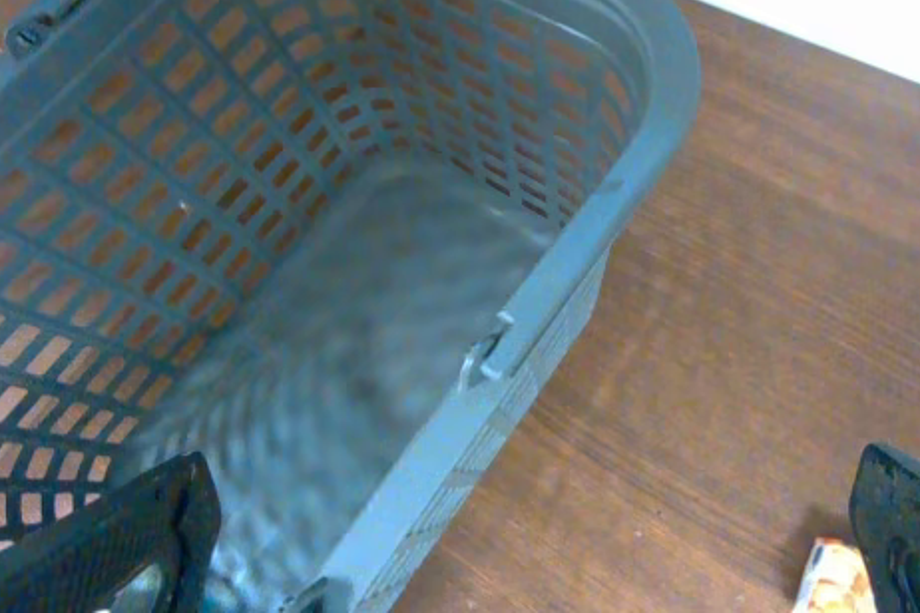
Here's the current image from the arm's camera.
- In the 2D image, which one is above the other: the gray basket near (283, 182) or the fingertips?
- the gray basket near (283, 182)
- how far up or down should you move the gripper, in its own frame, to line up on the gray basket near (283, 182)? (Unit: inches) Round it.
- 4 inches down
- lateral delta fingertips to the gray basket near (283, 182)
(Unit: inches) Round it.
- 8 inches to the left
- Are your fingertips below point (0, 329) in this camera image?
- yes
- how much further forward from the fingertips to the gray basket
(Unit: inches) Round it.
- 15 inches
